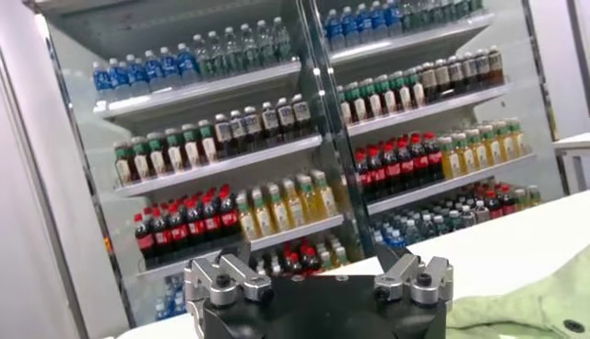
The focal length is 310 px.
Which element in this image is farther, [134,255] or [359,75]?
[359,75]

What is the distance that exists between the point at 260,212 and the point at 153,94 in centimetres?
67.4

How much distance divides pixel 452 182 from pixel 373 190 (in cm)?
35.4

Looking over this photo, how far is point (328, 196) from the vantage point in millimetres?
1332

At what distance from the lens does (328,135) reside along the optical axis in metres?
1.239

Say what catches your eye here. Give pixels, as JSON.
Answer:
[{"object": "shirt", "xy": [531, 308]}]

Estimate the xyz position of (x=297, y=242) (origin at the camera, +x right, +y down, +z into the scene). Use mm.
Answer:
(10, 331, 1480)

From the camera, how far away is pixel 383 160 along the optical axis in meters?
1.386

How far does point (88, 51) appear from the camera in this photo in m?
1.318

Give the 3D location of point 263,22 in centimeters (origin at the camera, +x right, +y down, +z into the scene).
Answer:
(-13.8, -65.5, 130.7)

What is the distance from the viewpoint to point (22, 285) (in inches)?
67.58

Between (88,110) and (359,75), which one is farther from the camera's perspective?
(359,75)

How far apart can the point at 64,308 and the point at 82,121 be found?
123.3 centimetres

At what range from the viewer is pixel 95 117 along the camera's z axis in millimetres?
1272

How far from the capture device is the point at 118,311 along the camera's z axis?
1.794 metres

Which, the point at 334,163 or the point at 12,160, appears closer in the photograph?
the point at 334,163

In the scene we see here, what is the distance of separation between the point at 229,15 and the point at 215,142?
23.42 inches

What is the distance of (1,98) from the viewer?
161.6cm
